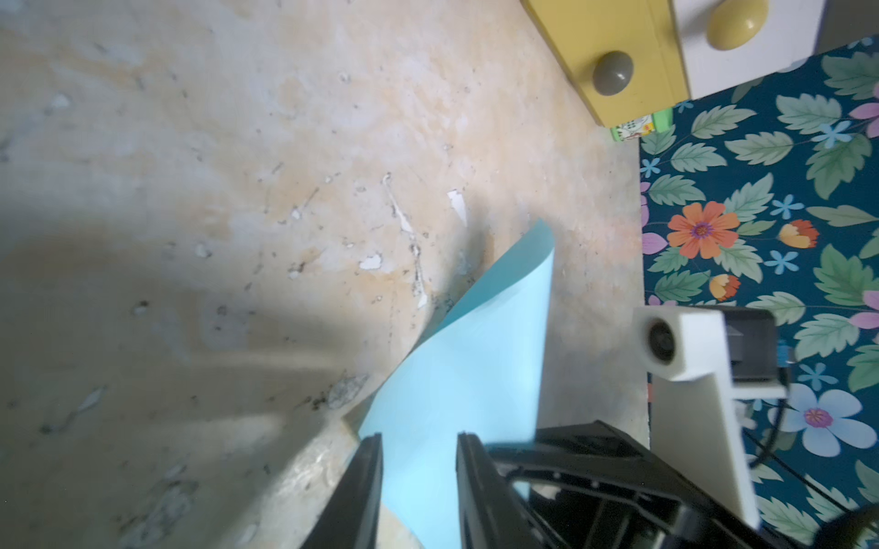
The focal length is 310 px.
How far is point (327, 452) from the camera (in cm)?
10.7
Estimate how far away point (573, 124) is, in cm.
29.3
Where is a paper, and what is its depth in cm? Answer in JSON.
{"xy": [465, 384], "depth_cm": 13.4}
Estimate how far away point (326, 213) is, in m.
0.111
